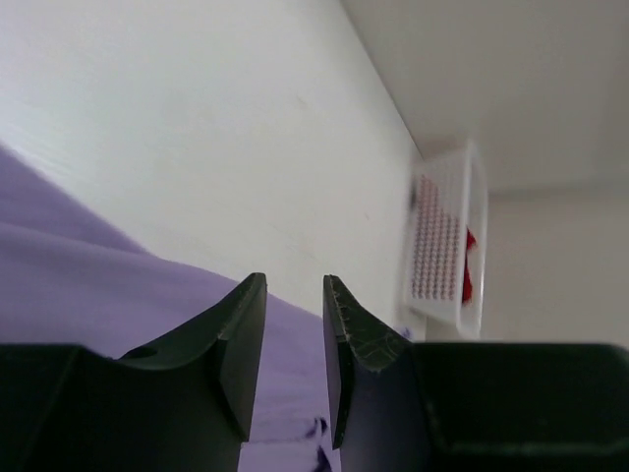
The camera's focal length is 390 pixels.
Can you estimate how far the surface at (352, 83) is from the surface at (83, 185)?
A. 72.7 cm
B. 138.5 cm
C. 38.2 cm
C

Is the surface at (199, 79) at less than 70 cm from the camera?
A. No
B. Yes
B

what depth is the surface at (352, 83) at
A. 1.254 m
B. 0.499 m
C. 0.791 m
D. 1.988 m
B

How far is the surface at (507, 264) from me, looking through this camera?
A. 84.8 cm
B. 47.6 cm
A

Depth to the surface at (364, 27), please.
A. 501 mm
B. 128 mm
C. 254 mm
A

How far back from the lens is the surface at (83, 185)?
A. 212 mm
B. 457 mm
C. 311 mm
A

